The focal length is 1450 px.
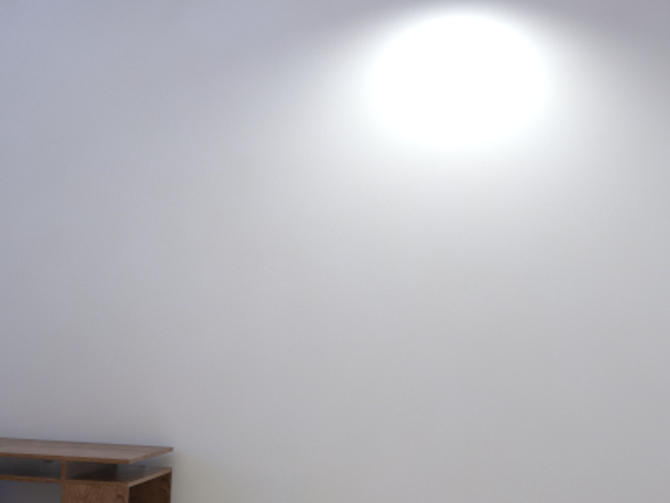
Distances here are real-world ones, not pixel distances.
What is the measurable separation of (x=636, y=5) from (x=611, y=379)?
1320mm

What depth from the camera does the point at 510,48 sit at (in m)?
5.37

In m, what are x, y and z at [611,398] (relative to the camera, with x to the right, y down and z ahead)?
(0.96, 0.52, 5.24)

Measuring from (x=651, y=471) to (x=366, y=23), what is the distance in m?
1.89

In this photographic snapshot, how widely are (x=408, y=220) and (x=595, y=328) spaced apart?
0.76m

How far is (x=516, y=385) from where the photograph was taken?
5267mm

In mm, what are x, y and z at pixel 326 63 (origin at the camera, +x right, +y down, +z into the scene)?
(-35, -691, 5417)

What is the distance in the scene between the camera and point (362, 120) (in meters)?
5.39

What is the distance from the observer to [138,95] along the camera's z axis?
5470mm

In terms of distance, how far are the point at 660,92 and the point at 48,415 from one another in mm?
2508

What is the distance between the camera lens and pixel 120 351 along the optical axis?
540 cm

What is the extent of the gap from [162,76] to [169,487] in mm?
1541

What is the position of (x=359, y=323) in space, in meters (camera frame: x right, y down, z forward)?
(0.09, 0.26, 5.33)

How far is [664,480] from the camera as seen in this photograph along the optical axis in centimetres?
520

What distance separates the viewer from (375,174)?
5.37 m

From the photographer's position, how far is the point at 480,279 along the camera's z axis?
5.31 metres

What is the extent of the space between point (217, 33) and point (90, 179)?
72cm

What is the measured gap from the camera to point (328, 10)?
5432 millimetres
